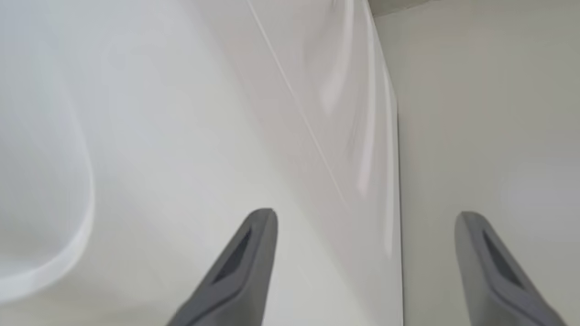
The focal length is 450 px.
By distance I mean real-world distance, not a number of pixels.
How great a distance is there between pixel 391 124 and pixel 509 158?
15.5cm

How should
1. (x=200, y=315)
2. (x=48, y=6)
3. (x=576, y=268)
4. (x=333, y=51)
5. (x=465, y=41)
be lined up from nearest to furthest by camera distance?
(x=200, y=315), (x=48, y=6), (x=333, y=51), (x=576, y=268), (x=465, y=41)

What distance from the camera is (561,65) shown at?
60.3 cm

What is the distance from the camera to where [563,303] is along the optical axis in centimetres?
38.9

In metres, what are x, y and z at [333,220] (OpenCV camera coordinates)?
(0.028, 0.037, 0.289)

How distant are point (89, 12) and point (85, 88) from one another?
0.040 metres

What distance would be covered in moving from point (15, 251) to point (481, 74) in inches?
24.09

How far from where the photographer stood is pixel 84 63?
0.203 metres

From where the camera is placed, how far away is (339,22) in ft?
1.312

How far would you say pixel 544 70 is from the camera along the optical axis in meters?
0.612

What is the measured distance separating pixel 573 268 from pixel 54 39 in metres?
0.450

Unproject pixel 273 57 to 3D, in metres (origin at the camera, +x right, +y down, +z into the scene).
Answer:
(-0.008, -0.056, 0.241)

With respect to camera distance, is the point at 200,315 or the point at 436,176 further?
the point at 436,176

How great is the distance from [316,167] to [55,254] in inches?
7.75

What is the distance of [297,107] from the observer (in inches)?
10.29

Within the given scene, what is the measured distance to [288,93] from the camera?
251 millimetres

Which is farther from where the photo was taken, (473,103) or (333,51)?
(473,103)

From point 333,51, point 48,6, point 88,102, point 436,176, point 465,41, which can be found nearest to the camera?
point 48,6

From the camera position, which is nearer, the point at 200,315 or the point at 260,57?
the point at 200,315

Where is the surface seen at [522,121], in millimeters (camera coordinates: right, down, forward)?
(305, -54, 561)

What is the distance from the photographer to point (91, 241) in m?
0.300

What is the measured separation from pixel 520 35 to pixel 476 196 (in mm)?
343

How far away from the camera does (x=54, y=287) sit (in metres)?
0.349
